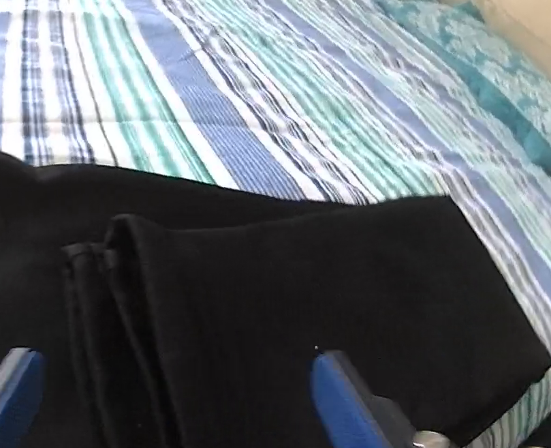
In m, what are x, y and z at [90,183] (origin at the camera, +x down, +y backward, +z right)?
(-0.024, -0.221, -0.103)

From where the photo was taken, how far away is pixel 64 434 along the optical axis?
0.137 metres

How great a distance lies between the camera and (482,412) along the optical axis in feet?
0.743

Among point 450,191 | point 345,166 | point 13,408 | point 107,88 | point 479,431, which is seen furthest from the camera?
point 450,191

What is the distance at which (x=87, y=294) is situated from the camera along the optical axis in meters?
0.173

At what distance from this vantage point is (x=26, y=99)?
10.96 inches

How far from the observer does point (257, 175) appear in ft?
1.028

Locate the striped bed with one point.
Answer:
(180,31)

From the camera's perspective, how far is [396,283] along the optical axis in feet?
0.837

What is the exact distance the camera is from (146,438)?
14.5 centimetres

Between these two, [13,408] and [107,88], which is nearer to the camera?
[13,408]

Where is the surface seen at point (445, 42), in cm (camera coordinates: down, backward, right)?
(-42.2, -88.2, 42.7)

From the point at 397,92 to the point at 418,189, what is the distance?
28.5 centimetres

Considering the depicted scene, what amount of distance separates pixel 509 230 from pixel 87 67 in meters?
0.481

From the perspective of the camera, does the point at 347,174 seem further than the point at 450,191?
No

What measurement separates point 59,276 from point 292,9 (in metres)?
0.751

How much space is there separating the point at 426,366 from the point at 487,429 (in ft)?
0.255

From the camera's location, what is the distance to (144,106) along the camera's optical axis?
32.7 centimetres
